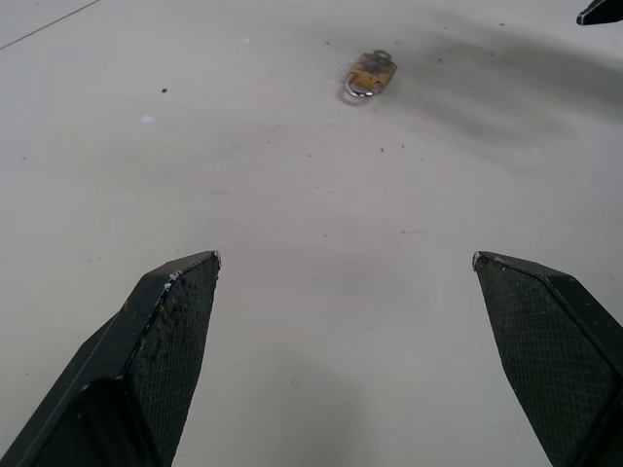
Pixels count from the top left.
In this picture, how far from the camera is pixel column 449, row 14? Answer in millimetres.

I'd estimate 279 millimetres.

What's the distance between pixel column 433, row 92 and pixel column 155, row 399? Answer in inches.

I get 8.7 inches.

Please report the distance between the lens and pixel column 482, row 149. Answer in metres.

Around 0.206 metres.

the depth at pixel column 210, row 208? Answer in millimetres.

Roughly 159 millimetres.

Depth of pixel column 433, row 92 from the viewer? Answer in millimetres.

Approximately 227 millimetres.

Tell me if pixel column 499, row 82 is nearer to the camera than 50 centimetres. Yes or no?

yes

